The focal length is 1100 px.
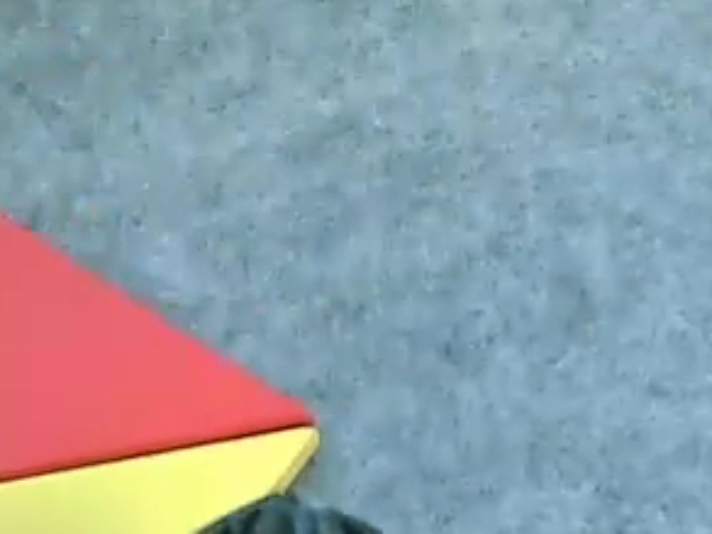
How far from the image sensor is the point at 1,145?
0.26 m

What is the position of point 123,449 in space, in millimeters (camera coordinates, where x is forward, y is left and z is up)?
(217, 46, -36)

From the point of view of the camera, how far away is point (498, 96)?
0.838ft

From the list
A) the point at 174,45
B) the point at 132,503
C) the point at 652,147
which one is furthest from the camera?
the point at 174,45

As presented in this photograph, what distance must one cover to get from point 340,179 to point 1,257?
0.249 feet

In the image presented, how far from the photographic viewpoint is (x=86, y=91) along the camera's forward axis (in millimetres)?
268

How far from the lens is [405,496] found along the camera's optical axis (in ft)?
0.71

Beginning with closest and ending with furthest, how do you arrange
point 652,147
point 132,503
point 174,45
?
1. point 132,503
2. point 652,147
3. point 174,45

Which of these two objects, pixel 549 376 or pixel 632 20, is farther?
pixel 632 20

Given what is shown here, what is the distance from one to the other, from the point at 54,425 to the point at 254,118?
0.09 meters

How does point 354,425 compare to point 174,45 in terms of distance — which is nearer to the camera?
point 354,425

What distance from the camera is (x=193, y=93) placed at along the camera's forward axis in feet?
0.87

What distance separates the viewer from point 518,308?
9.12 inches

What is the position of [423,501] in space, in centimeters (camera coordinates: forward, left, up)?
(21.5, -1.3, -4.6)

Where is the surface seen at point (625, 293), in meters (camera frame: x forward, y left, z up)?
(0.230, -0.057, -0.006)

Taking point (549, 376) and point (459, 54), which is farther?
point (459, 54)

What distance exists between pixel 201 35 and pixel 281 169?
0.146ft

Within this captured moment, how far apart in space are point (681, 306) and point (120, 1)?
15.5cm

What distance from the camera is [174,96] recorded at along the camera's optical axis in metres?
0.27

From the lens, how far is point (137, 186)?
0.25 meters

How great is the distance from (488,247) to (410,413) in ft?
0.14

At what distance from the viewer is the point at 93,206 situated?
25.3cm
